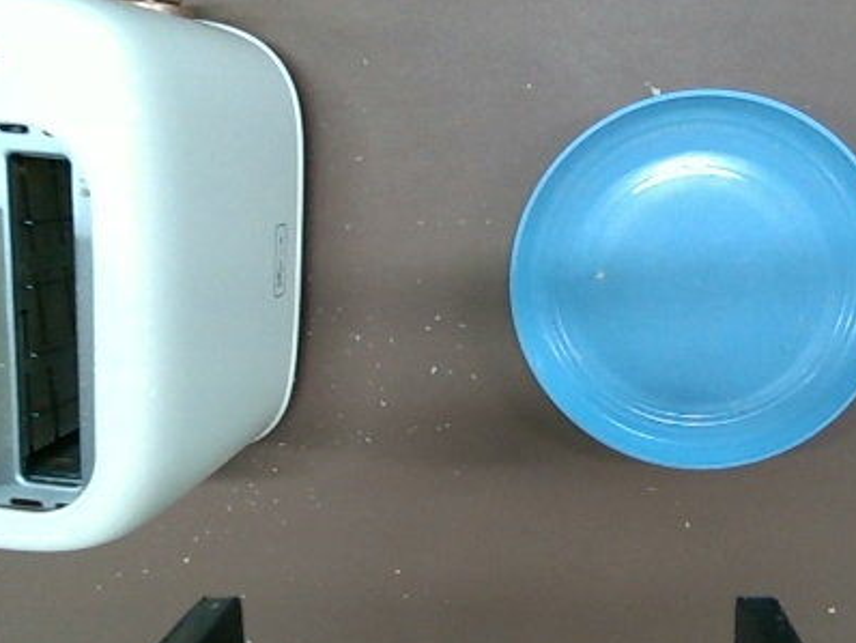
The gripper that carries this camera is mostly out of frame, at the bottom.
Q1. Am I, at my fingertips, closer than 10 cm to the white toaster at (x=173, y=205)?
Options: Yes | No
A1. No

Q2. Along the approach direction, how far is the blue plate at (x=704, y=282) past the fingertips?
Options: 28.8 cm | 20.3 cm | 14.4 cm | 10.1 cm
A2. 28.8 cm

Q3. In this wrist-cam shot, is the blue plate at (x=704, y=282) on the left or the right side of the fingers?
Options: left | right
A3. right

